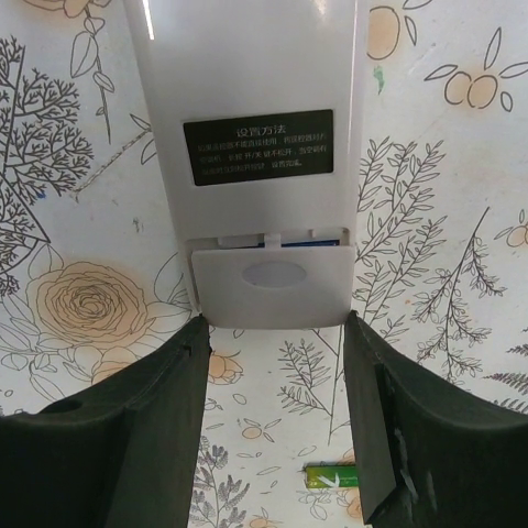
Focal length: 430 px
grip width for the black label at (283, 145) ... 1.6 cm
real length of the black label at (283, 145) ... 3.7 cm
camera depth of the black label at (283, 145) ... 10.9 cm
